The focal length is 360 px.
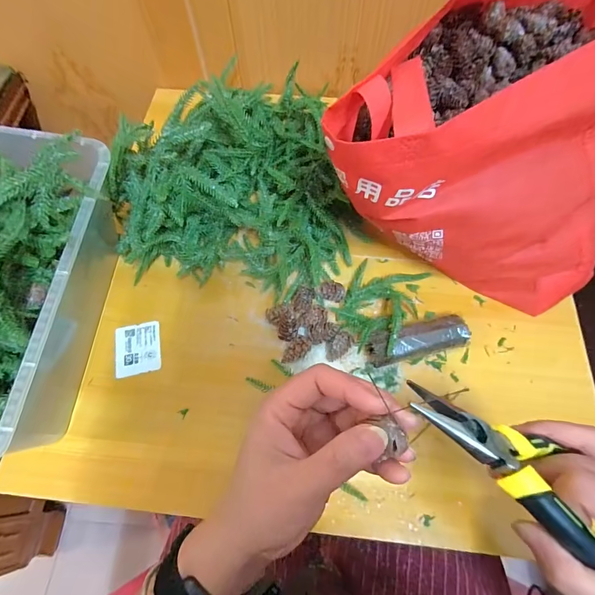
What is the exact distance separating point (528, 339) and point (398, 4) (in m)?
0.46

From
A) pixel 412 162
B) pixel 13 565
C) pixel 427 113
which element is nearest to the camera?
pixel 412 162

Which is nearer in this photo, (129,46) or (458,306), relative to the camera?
(458,306)

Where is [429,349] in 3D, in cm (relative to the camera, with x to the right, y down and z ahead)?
(14.0, 5.5, 38.1)

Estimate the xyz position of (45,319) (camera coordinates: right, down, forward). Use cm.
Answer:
(-19.1, 1.7, 27.3)

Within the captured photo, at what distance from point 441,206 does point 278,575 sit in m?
0.40

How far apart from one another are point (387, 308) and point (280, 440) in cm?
26.5

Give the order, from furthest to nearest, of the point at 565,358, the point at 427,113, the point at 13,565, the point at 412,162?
1. the point at 13,565
2. the point at 565,358
3. the point at 427,113
4. the point at 412,162

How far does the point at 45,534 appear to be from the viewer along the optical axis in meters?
0.71

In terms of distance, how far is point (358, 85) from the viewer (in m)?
0.27

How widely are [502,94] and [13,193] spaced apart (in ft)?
1.31

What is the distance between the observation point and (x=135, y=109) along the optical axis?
0.64m

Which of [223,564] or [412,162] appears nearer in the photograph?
[223,564]

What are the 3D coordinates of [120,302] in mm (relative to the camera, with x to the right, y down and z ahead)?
(-213, 6, 434)

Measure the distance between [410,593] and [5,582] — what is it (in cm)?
195.2

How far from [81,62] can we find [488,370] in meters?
0.76

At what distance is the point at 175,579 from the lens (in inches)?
7.78

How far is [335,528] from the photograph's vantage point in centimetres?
32.5

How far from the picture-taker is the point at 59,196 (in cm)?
33.6

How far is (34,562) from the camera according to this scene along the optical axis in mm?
1576

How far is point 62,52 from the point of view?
0.58m

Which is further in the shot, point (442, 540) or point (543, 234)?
point (543, 234)

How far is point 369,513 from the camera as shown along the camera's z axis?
13.08 inches
